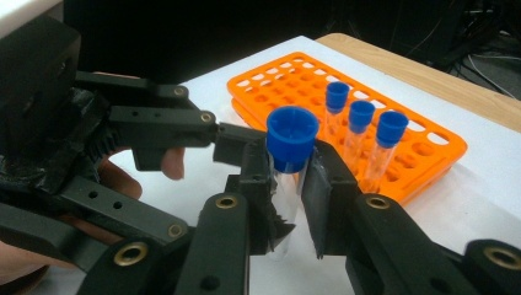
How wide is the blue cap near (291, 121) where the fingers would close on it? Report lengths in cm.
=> 1.2
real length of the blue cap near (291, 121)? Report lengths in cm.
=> 1.9
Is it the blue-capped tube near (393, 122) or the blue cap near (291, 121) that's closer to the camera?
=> blue cap
